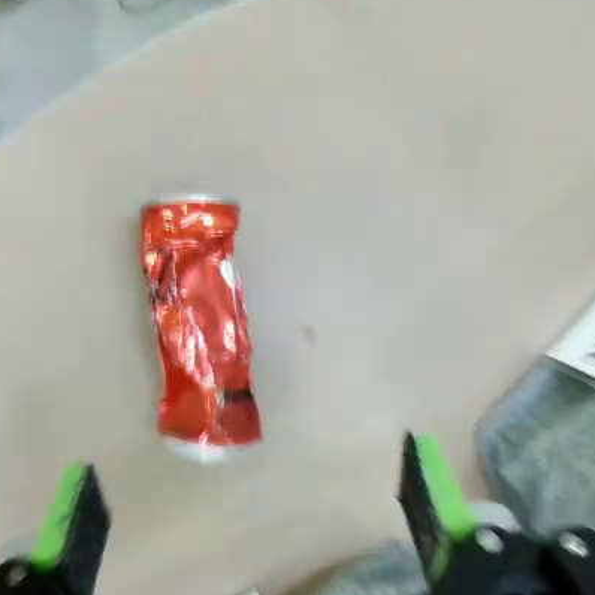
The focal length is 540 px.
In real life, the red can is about 0.12 metres long.
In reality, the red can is 0.04 metres wide.
